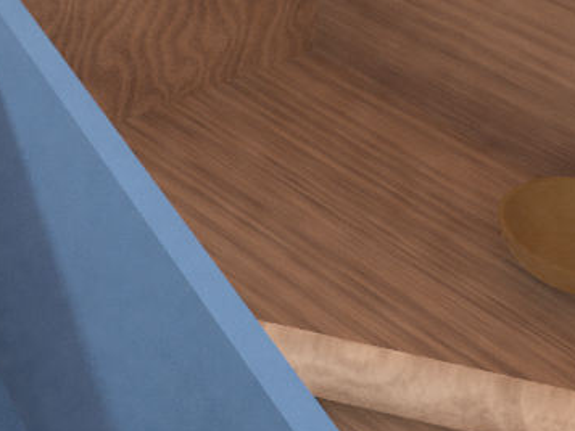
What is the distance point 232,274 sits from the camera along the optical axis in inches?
24.92

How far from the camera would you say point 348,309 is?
621mm

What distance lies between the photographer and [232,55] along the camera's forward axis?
0.776m

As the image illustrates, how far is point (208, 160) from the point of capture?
2.338ft

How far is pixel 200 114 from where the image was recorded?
75.0cm

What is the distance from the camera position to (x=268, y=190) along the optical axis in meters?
0.695
